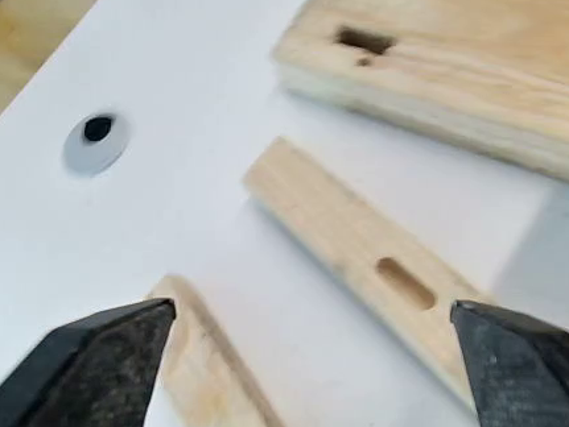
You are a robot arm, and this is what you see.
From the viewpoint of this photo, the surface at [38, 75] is 400 mm away.
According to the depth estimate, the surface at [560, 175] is 182 mm from the camera.
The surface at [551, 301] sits 162 mm from the camera.
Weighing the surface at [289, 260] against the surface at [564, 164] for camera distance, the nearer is the surface at [564, 164].
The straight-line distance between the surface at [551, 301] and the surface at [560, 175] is 59 mm.
